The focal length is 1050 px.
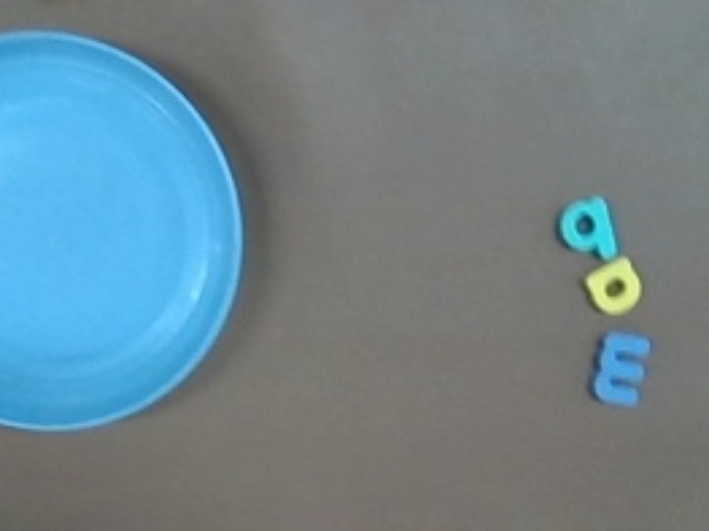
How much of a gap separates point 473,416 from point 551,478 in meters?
0.056

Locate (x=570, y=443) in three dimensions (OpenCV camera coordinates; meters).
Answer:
(0.115, 0.096, 0.571)

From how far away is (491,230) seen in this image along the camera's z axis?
0.554 metres

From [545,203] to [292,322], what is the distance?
0.144 meters

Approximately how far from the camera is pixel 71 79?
1.691ft

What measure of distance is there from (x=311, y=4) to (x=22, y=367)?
0.778ft

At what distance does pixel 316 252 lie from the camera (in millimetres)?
547

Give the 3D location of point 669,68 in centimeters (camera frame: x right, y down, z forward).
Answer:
(15.6, -9.7, 55.4)

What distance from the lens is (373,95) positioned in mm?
541

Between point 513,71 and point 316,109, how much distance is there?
3.94 inches

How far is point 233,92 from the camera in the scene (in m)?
0.534

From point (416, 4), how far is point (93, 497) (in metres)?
0.307

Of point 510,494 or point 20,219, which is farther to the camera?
point 510,494

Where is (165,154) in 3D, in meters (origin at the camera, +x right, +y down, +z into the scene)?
(-0.095, -0.055, 0.525)

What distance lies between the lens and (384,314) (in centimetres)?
55.4

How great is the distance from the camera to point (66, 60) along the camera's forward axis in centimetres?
51.0

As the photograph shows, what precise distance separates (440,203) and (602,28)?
11.6 cm

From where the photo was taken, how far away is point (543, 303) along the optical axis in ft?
1.842

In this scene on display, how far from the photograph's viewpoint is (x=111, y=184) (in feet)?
1.729
